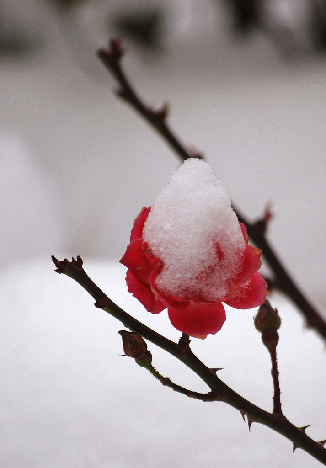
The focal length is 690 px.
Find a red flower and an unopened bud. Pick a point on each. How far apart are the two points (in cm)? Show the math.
Red flower: pixel (193, 307), depth: about 26.0 cm
Unopened bud: pixel (268, 325), depth: about 29.5 cm
Gap across the image: about 3.5 cm
Depth gap = 29.5 - 26.0 = 3.5 cm
Straight-line distance = sqrt(gap across the image^2 + depth gap^2) = sqrt(3.5^2 + 3.5^2) = 4.9 cm
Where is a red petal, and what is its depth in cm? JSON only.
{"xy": [198, 318], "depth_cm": 25.9}
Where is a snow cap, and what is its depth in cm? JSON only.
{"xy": [195, 235], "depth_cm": 25.9}
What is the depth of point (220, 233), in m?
0.259
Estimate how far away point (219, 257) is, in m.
0.259
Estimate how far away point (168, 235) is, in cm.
26.0
